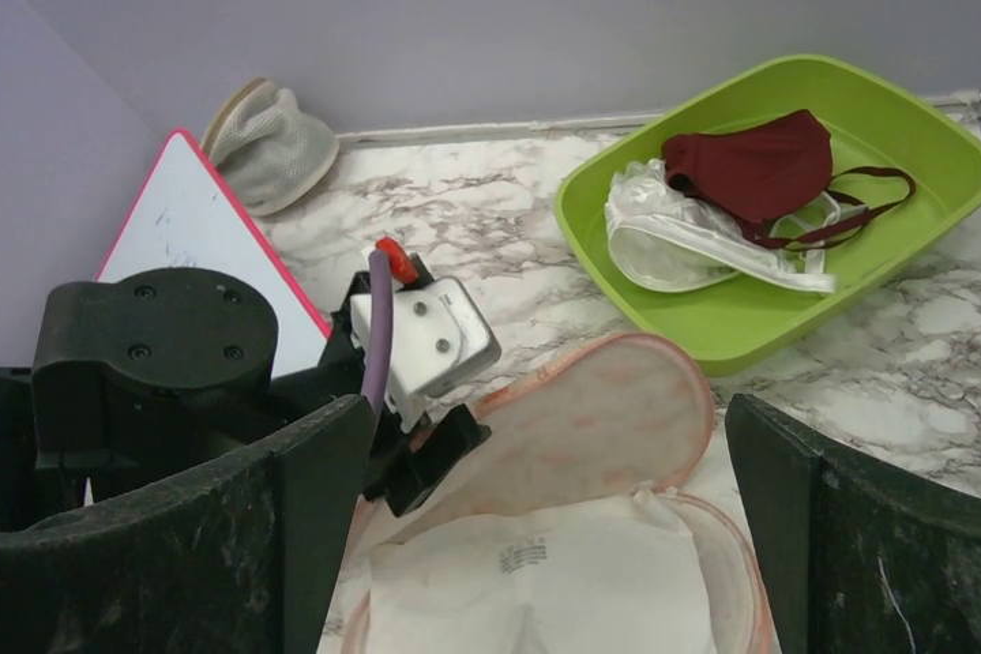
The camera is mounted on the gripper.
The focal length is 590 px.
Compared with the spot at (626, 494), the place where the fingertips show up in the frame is higher.
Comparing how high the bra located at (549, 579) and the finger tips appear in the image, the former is lower.
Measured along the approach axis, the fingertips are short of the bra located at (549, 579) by 52 millimetres.
